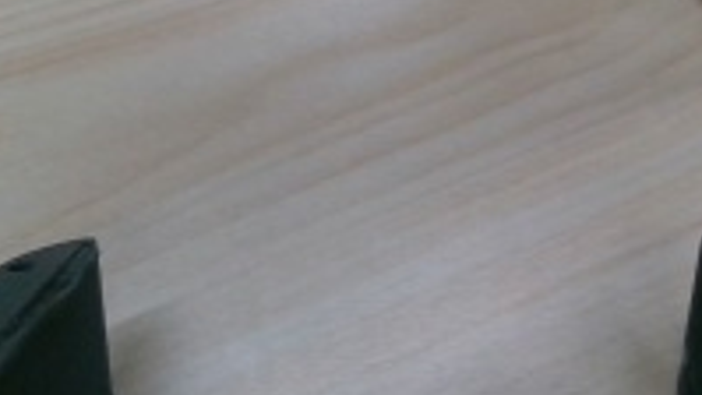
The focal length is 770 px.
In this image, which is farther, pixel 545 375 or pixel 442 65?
pixel 442 65

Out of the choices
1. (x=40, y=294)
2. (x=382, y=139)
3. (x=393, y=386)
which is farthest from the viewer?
(x=382, y=139)

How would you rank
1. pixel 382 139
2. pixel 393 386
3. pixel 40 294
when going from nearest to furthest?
pixel 40 294
pixel 393 386
pixel 382 139

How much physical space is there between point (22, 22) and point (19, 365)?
84mm

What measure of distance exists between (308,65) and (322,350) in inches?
1.97

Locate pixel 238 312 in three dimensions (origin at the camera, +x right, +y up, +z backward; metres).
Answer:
(-0.016, -0.016, -0.106)

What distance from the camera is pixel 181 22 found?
132 mm

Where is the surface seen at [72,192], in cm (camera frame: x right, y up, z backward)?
(-4.2, 0.1, -11.4)

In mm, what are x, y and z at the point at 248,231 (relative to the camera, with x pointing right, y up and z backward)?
(-15, -5, -112)

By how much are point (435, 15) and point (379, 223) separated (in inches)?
1.69

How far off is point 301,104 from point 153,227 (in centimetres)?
3.1

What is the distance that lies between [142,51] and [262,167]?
0.032 metres

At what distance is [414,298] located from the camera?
108mm

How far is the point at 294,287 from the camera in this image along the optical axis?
0.354 ft

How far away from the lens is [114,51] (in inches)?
5.07

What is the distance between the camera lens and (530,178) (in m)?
0.119

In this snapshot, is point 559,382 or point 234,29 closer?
point 559,382

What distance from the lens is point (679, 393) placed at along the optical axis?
0.101m

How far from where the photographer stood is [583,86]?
128mm

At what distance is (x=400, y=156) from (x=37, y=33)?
6.6 centimetres

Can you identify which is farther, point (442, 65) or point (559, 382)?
point (442, 65)

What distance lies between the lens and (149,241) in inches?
4.36

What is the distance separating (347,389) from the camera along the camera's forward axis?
101mm
